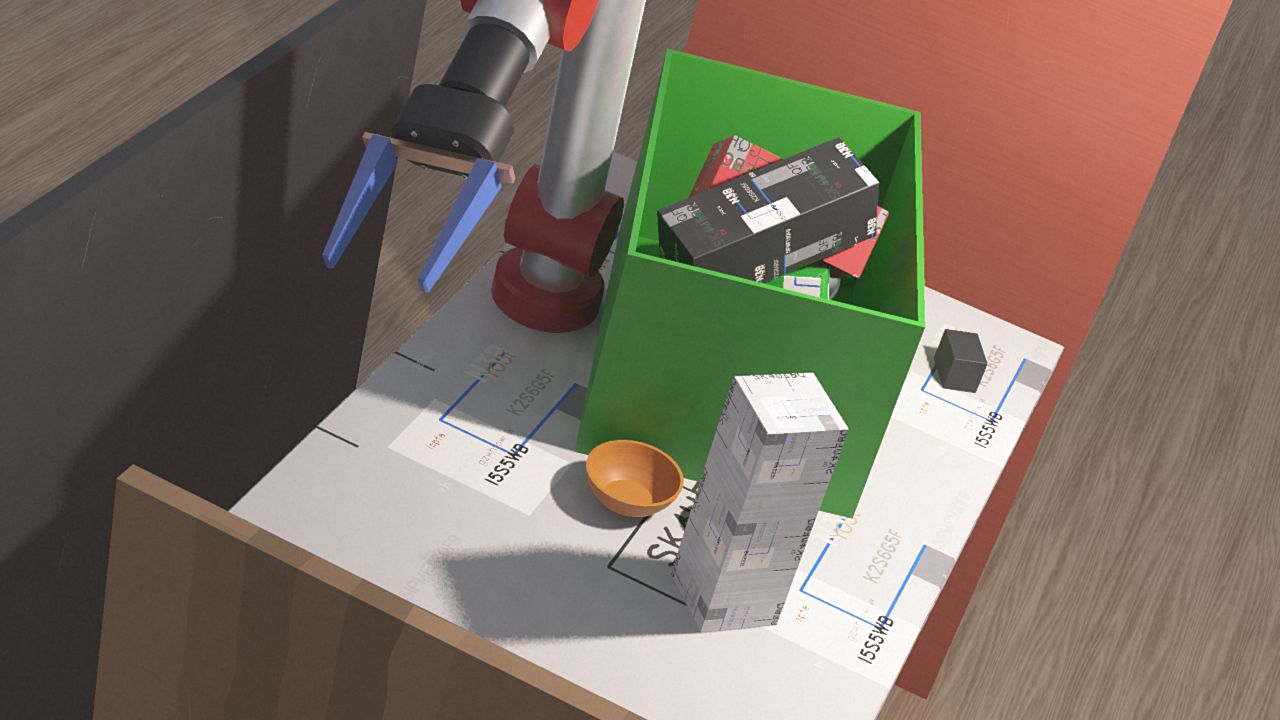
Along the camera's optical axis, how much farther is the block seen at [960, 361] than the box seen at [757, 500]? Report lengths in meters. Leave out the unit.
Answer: 0.42
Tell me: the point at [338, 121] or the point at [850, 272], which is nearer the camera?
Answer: point at [850, 272]
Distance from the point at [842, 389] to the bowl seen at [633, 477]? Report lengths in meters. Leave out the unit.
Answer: 0.20
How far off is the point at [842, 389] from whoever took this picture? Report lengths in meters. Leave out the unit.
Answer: 1.81
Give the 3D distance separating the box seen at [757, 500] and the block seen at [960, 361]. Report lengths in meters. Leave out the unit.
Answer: 0.49
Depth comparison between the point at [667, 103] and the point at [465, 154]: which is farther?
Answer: point at [667, 103]
